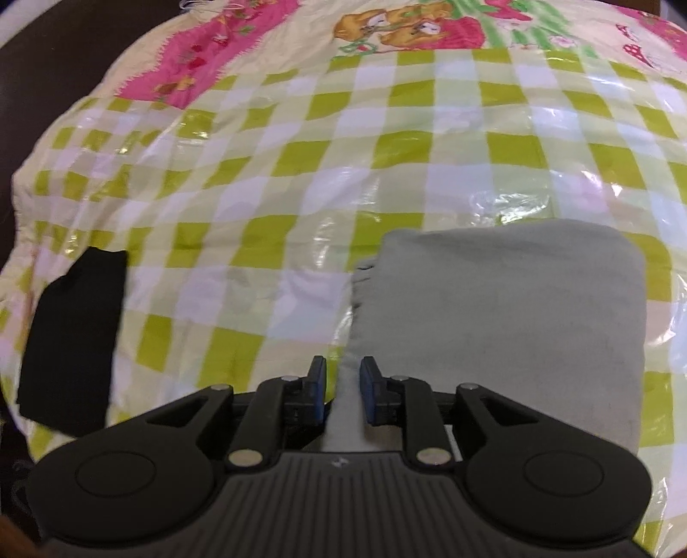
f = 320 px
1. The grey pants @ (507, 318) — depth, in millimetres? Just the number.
145
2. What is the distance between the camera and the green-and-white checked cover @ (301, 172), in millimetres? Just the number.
317
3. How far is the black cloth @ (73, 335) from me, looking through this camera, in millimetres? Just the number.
311
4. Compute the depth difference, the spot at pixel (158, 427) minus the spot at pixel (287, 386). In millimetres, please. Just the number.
-33
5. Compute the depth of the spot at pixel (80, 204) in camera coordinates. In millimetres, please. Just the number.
464
